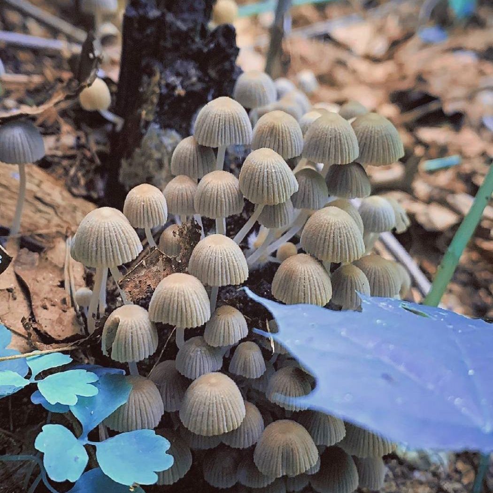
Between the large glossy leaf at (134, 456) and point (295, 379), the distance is 0.032 m.
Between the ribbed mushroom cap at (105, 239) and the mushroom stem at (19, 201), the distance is 0.046 m.
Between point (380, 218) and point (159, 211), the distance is 0.045 m.
